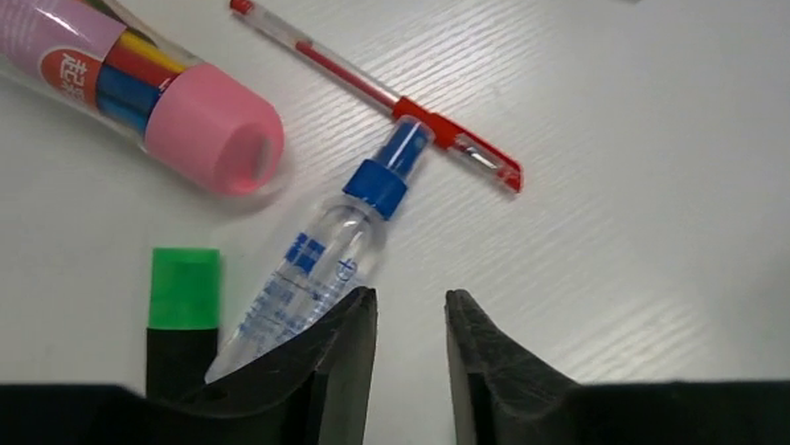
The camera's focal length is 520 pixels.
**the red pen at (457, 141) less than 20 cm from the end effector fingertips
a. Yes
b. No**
a. Yes

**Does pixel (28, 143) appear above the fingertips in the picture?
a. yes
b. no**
a. yes

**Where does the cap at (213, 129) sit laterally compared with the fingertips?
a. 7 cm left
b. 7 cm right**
a. 7 cm left

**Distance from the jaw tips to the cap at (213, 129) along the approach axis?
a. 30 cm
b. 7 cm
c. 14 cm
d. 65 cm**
b. 7 cm

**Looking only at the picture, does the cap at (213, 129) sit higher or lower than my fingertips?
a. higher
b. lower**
a. higher

